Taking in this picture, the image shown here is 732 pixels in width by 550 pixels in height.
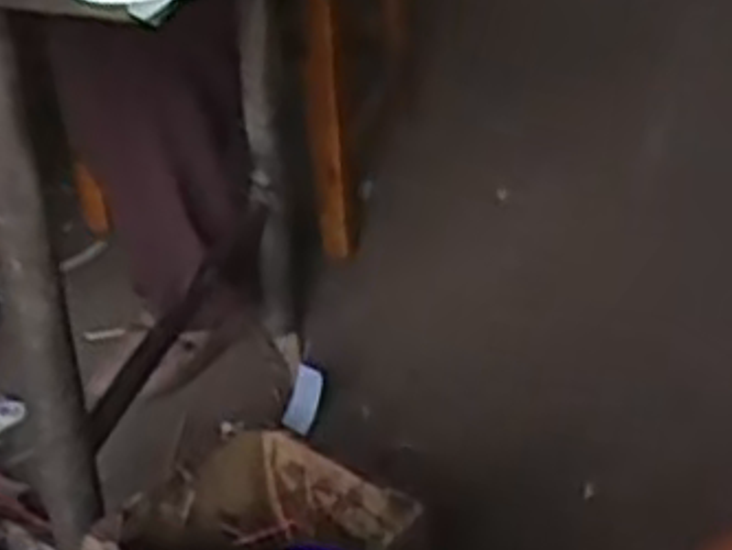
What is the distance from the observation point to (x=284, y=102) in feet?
5.060

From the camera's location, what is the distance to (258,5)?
1.455 metres

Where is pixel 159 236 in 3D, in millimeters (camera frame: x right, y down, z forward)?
(-233, -44, 1474)

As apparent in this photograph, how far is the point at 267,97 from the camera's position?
151.9 centimetres

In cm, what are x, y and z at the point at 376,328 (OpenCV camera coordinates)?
(1.5, 7.4, 177.7)

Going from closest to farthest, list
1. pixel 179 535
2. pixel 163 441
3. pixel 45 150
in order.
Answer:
pixel 179 535 < pixel 163 441 < pixel 45 150

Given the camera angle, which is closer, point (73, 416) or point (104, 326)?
point (73, 416)

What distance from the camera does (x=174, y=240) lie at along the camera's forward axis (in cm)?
145.9

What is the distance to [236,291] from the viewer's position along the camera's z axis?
1.495 metres

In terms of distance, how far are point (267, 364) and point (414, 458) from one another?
0.724ft

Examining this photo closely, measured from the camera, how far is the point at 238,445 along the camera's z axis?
107.0cm

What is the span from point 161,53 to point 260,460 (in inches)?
20.80

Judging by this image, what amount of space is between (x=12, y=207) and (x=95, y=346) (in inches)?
25.85

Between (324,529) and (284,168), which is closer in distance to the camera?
(324,529)

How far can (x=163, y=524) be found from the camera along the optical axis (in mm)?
1002

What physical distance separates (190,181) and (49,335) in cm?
43.8

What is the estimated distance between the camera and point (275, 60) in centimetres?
151.3

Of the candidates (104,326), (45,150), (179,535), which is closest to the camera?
(179,535)

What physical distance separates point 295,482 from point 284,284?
22.36 inches

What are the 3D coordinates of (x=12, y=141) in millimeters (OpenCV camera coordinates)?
(-258, -97, 954)

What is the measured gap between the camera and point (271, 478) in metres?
1.076

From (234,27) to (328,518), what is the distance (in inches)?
24.88

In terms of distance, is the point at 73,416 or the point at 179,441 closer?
the point at 73,416
